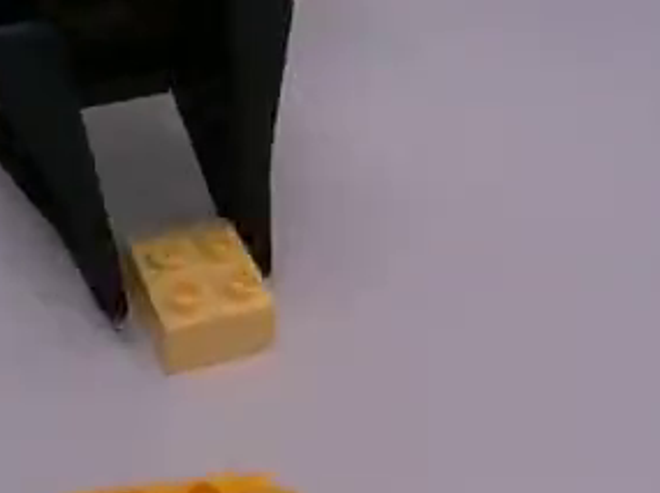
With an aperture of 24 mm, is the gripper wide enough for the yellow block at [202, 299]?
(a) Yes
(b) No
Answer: b
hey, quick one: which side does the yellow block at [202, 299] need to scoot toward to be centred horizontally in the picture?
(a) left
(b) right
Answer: b
